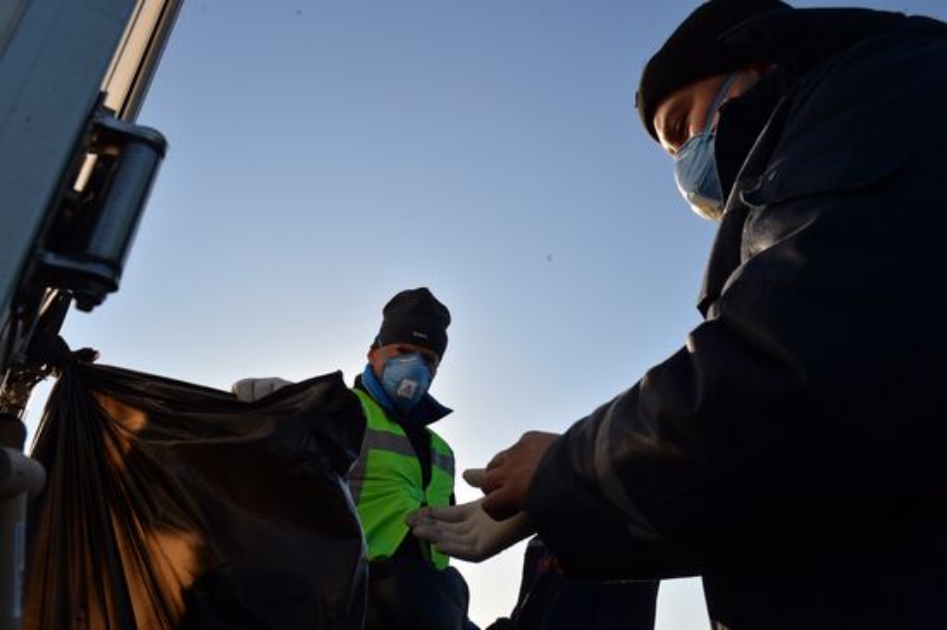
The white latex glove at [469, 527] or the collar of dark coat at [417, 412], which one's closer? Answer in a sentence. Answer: Of the collar of dark coat at [417, 412] and the white latex glove at [469, 527], the camera is closer to the white latex glove.
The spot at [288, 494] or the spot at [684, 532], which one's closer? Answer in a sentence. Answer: Of the spot at [684, 532] and the spot at [288, 494], the camera is closer to the spot at [684, 532].
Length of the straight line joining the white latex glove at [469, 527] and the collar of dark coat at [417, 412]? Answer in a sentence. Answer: As the crow flies, the white latex glove at [469, 527] to the collar of dark coat at [417, 412] is 2.03 m.
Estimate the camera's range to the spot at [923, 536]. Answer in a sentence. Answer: The spot at [923, 536] sits 1.49 m from the camera.
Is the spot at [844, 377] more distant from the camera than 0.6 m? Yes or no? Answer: yes
